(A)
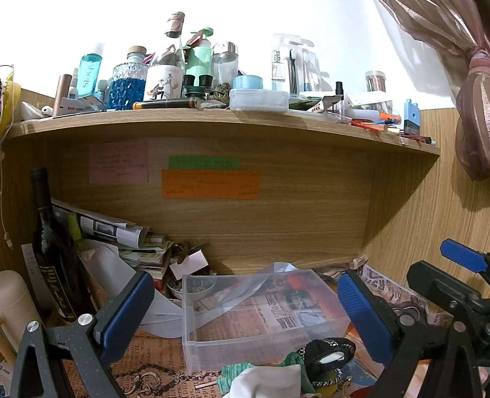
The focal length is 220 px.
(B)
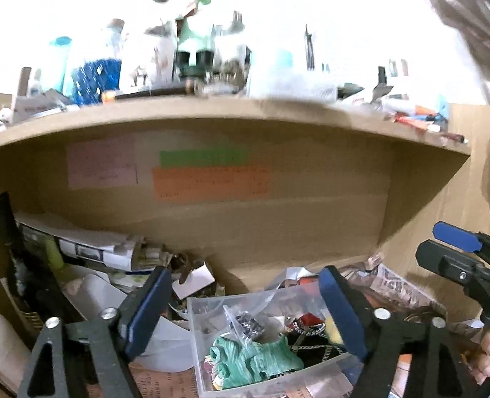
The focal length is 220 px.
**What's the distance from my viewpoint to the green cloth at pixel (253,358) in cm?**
About 20.8 cm

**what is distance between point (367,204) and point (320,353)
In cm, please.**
About 35.4 cm

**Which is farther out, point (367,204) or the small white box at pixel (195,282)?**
Point (367,204)

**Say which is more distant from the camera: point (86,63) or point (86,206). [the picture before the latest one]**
Point (86,206)

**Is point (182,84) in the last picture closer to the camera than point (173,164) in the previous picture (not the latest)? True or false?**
True

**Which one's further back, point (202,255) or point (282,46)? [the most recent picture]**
Point (202,255)

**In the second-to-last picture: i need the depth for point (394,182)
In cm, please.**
About 43.9 cm

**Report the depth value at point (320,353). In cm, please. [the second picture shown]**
About 22.7 cm

